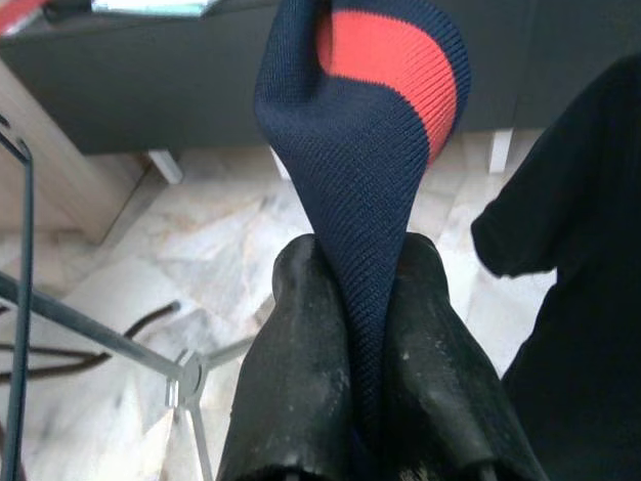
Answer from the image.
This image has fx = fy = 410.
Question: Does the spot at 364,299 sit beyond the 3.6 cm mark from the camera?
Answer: Yes.

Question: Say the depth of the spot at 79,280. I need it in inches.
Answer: It's 44.7 in away.

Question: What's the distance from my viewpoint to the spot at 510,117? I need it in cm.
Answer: Somewhere near 82.0 cm.

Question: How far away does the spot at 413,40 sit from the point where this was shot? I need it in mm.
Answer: About 74 mm from the camera.

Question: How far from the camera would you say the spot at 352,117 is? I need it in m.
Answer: Roughly 0.073 m.

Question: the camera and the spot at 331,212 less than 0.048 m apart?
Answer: No.

